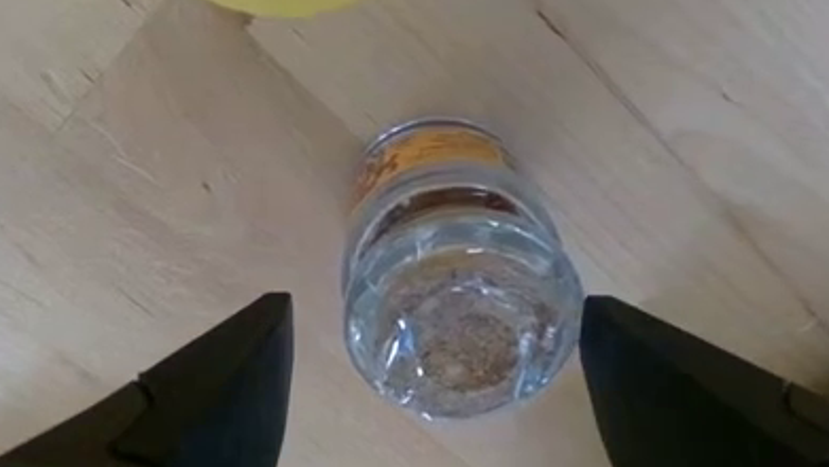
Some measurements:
| gap fingertips the orange label at [433, 149] (centimetres) | 4.0 |
